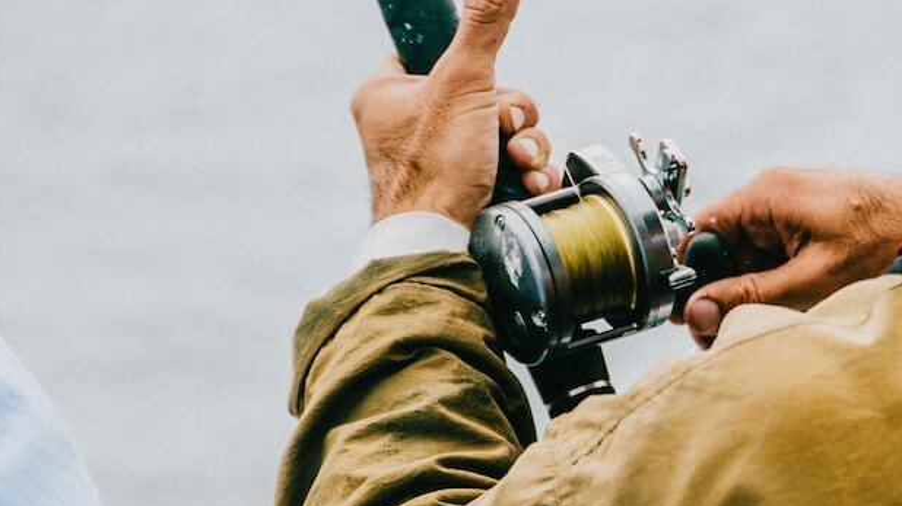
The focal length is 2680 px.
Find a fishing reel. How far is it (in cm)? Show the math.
Pixel: (593, 254)
Endpoints: (491, 309), (689, 193)
Size in the image = √((689 − 491)² + (309 − 193)²) = 229 px
Real size ≈ 12.1 cm
Distance from the camera = focal length × real size ÷ size in the image = 2680 × 12.1 ÷ 229 = 141.6 cm
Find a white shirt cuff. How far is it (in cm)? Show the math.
Pixel: (409, 238)
Endpoints: (356, 248), (464, 228)
Size in the image = √((464 − 356)² + (248 − 228)²) = 110 px
Real size ≈ 5.7 cm
Distance from the camera = focal length × real size ÷ size in the image = 2680 × 5.7 ÷ 110 = 138.9 cm
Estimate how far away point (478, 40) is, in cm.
144.7
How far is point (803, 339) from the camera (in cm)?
106.3
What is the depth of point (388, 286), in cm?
132.5
